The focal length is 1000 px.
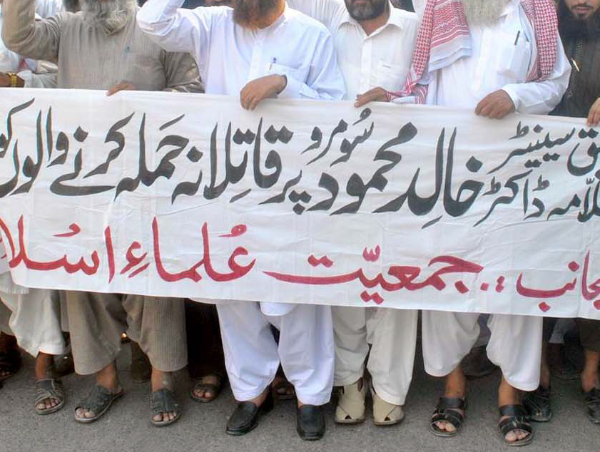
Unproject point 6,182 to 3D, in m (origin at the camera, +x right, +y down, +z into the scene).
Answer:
(-1.23, -0.18, 4.23)

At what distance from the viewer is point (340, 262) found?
13.1 ft

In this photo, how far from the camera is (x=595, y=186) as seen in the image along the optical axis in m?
3.86

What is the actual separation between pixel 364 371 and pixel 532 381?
2.35 feet

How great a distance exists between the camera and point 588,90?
4019 millimetres

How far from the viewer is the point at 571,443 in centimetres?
392

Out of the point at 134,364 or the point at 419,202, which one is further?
the point at 134,364

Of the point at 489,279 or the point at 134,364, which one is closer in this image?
the point at 489,279

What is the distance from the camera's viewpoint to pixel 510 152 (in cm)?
388

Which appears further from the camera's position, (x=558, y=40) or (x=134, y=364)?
(x=134, y=364)

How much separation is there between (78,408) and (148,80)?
1415 mm

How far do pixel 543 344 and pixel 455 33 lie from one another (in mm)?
1395

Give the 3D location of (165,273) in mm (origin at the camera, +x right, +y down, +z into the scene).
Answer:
(-542, 189, 4087)

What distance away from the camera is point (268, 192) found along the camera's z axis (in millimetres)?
4013

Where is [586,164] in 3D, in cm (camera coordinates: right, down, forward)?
(112, -24, 386)

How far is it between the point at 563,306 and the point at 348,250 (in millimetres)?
869

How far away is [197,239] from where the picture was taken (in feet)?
13.3

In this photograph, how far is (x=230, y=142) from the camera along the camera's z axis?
4.01m

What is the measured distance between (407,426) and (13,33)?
2277 millimetres

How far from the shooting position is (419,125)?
3.91 meters

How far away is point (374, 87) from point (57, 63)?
1425mm
